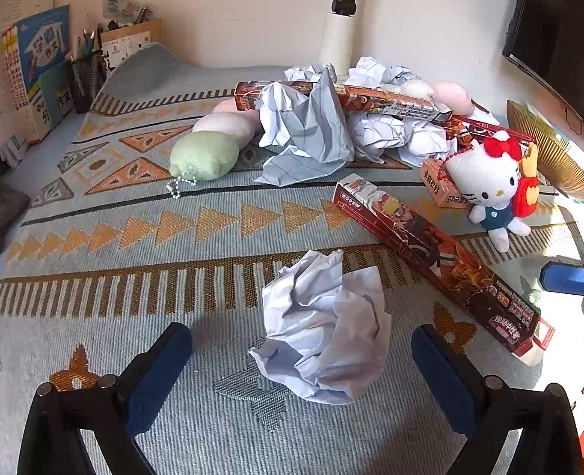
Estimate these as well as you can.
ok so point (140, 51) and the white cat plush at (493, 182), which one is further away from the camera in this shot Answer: point (140, 51)
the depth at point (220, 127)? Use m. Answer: 0.184
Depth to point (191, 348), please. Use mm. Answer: 105
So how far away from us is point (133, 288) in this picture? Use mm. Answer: 123
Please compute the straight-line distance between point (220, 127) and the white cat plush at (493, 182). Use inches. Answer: 8.2
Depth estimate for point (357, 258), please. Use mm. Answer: 149
